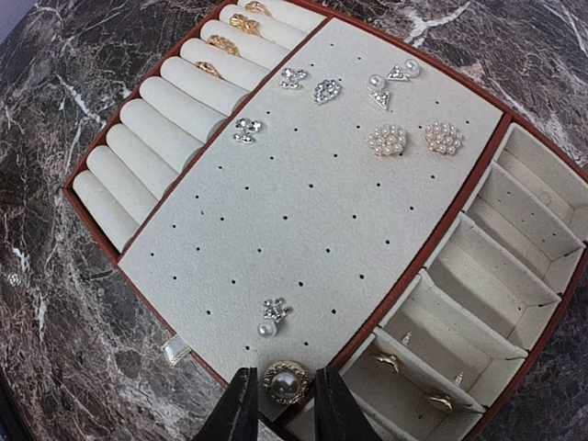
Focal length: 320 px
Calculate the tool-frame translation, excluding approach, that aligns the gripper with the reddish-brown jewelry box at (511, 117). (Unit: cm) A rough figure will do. right 9; up 8
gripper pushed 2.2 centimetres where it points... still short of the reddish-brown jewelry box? Yes
